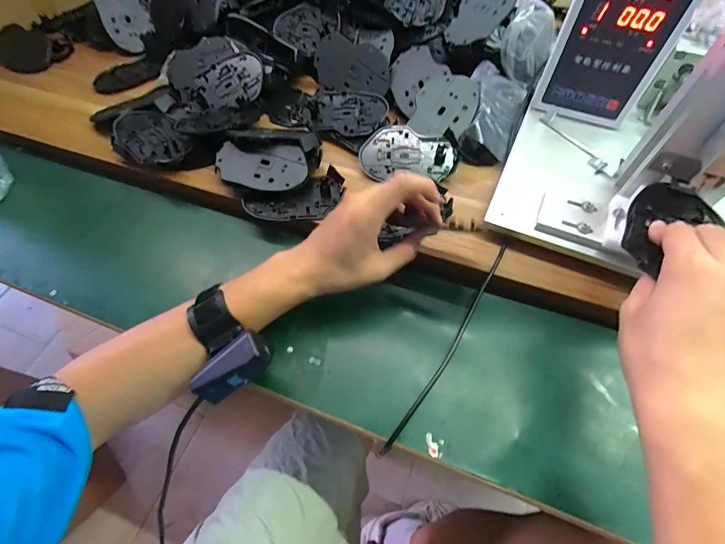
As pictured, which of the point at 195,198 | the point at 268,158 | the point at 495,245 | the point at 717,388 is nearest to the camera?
the point at 717,388

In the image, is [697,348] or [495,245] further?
[495,245]

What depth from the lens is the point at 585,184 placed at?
1.293 ft

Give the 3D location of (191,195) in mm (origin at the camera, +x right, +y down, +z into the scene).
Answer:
(-225, -101, 475)

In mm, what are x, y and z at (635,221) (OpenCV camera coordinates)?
(235, -44, 311)

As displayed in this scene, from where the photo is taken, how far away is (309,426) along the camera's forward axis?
1.506 ft

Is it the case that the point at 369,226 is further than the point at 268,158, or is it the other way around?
the point at 268,158

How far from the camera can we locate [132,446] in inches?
36.80

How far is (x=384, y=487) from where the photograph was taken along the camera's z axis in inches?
36.91

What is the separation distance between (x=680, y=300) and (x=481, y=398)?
0.166m

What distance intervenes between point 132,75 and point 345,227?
20.58 inches

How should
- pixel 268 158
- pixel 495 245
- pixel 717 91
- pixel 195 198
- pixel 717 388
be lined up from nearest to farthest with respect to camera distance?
pixel 717 388 → pixel 717 91 → pixel 495 245 → pixel 268 158 → pixel 195 198

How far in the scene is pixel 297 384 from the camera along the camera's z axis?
34.6 cm

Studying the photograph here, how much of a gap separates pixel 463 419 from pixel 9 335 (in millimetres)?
1496

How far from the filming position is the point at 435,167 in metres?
0.436

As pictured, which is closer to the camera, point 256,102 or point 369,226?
point 369,226

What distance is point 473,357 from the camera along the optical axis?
35.7cm

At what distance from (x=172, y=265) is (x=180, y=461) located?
2.349ft

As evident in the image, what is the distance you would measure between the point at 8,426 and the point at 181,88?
44.4cm

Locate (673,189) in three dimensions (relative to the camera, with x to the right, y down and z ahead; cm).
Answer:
(28.1, -7.5, 32.6)

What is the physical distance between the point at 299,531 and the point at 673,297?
422mm

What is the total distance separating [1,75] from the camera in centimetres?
52.1

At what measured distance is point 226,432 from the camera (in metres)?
1.007
